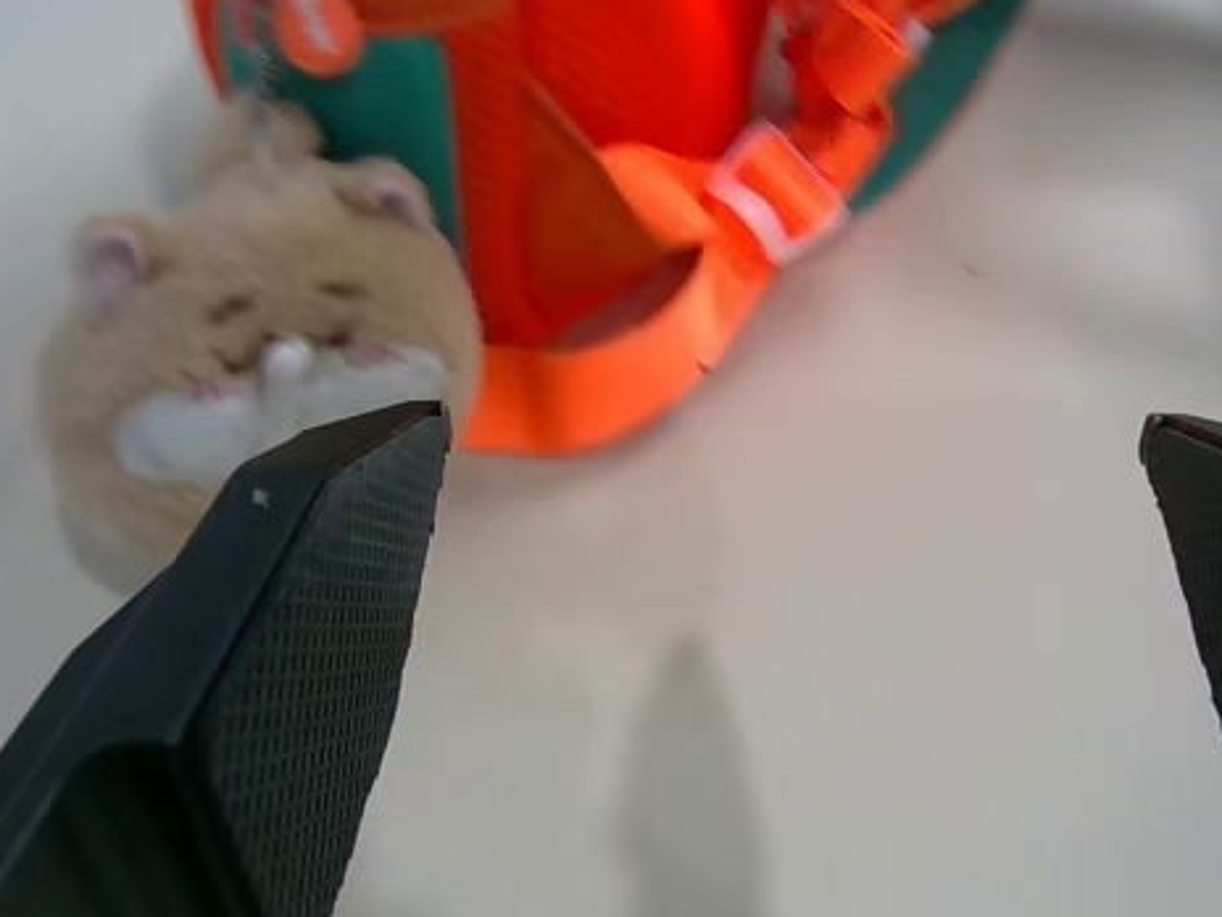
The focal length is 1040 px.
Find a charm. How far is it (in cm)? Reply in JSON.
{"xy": [248, 359], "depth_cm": 16.6}
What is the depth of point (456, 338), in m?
0.19
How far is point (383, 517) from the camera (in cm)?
8.6
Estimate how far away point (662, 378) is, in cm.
23.9
